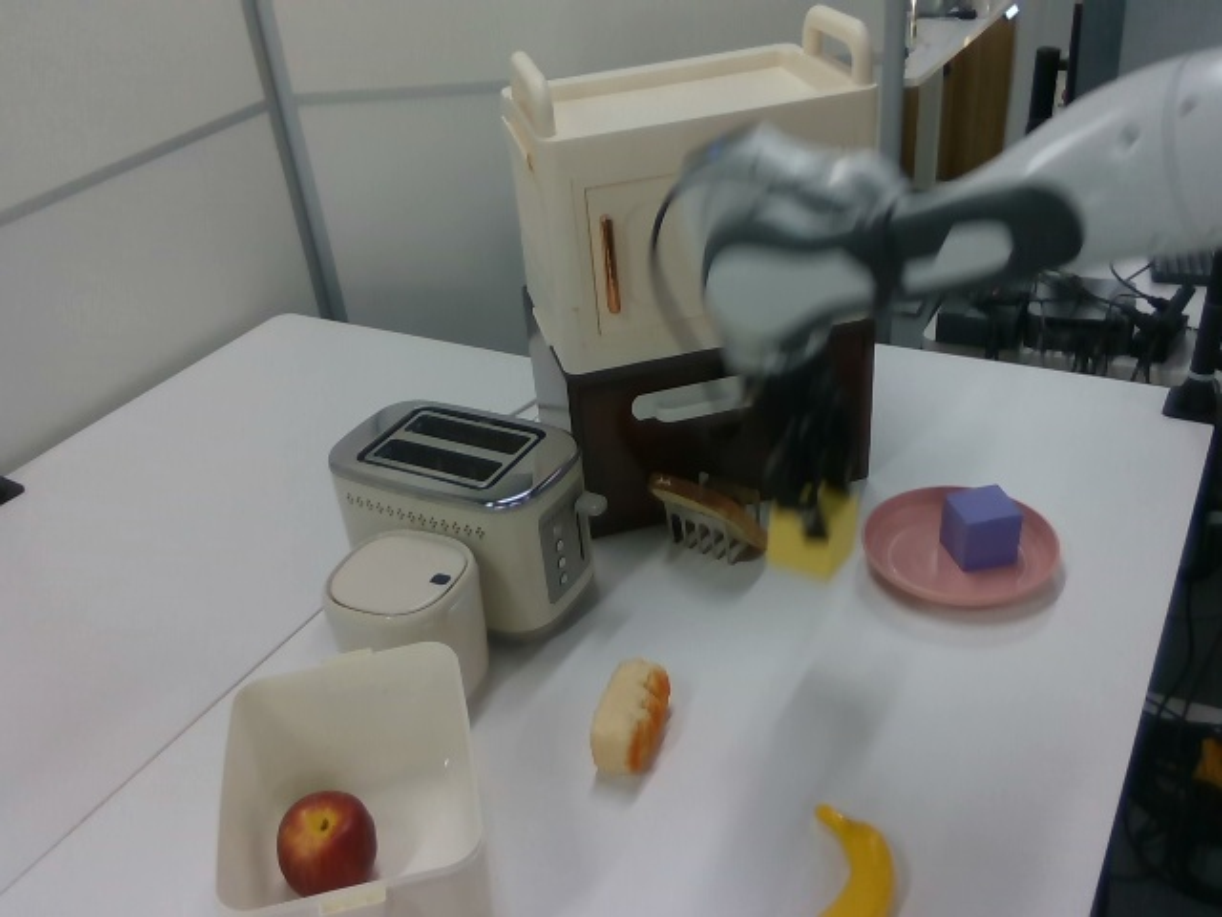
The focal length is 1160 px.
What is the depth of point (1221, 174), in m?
0.607
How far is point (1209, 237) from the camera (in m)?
0.640
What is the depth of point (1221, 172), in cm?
60.7
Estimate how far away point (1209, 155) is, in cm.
60.7
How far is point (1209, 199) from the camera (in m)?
0.618
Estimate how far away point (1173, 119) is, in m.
0.619
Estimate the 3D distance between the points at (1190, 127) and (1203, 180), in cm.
2.9
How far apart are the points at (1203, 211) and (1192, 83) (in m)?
0.067
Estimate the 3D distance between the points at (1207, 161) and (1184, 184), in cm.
1.6
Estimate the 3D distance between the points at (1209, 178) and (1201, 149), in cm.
1.6
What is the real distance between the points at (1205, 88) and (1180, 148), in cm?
3.2
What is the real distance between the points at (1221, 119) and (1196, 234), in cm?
6.5
